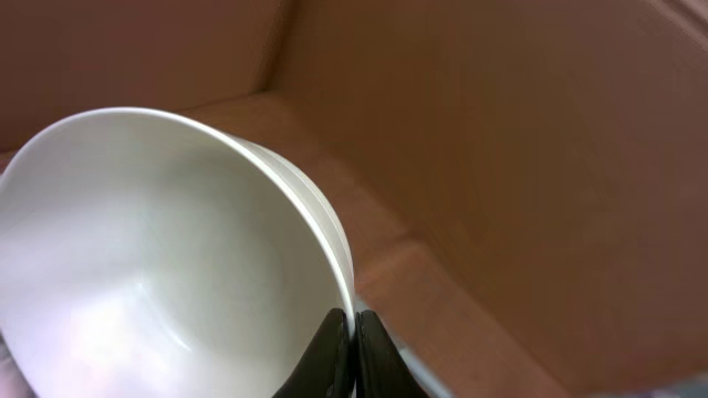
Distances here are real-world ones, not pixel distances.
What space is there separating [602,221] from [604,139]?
10.3cm

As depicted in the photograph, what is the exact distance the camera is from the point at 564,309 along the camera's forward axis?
0.51m

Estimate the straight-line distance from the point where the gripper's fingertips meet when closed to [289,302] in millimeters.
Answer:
50

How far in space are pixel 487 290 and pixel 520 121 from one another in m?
0.28

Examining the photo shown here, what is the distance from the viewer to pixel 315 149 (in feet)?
2.12

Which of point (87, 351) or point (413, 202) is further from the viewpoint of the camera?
point (413, 202)

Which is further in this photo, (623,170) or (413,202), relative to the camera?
(413,202)

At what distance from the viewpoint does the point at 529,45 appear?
16.06 inches

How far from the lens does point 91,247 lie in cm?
12.8

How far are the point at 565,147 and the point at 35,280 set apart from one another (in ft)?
1.59

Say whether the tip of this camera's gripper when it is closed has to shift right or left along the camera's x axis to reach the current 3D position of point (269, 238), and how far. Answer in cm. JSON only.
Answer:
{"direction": "left", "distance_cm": 3.1}

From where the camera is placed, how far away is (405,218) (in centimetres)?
61.8

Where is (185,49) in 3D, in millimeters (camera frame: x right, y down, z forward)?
(-231, -207, 498)

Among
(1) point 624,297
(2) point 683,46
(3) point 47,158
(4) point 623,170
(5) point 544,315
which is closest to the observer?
(3) point 47,158

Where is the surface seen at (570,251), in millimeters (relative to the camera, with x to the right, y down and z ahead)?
(291, 72, 472)

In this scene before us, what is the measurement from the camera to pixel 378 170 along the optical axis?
2.010 ft

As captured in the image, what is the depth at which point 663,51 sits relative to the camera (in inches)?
13.56

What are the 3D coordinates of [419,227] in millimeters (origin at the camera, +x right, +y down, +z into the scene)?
(117, 50, 608)

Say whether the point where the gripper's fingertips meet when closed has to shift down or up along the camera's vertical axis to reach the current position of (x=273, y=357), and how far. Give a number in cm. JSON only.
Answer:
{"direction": "down", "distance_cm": 2.6}

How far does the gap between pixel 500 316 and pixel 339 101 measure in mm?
444

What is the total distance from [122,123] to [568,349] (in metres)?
0.63

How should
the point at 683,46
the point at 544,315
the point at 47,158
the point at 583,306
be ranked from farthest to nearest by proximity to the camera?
the point at 544,315 → the point at 583,306 → the point at 683,46 → the point at 47,158

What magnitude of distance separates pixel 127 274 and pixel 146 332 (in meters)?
0.02

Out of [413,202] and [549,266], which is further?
[413,202]

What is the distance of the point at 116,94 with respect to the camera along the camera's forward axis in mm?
468

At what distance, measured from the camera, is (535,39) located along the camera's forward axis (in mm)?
402

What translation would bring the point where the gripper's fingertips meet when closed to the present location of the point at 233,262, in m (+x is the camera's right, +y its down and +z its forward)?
(-0.046, -0.009, 0.048)
